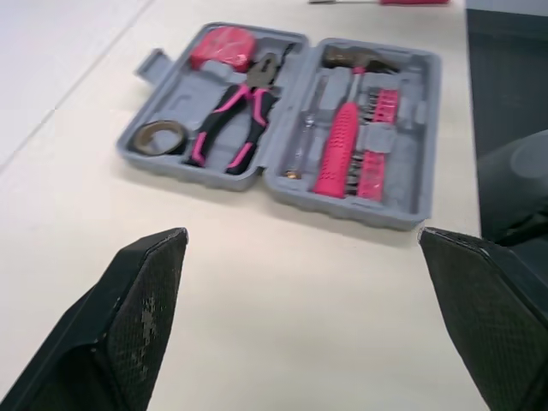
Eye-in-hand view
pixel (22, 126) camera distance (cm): 31.9
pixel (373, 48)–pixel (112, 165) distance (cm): 27.0
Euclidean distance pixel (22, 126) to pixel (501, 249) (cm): 39.2
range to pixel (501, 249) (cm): 7.3
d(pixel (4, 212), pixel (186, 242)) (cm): 24.9
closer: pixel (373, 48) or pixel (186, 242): pixel (186, 242)
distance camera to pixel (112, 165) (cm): 28.4
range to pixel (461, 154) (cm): 28.4
